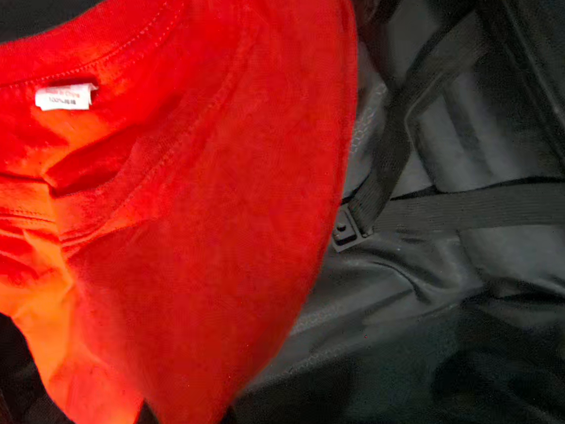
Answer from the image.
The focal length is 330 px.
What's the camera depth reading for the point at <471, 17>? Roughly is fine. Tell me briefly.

Seen from the camera, the point at <471, 17> lies at a depth of 0.21 m.

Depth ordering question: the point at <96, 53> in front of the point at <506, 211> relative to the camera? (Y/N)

Y

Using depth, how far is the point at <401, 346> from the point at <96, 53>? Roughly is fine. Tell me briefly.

The distance separating the point at <401, 346> and the point at <96, 53> is roughly 0.28 m.

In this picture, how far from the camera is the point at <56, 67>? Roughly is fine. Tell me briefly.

The point at <56, 67> is at a depth of 0.14 m.

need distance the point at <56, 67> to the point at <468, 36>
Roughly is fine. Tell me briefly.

The distance separating the point at <56, 67> and the point at <468, 36> is roughly 0.22 m.

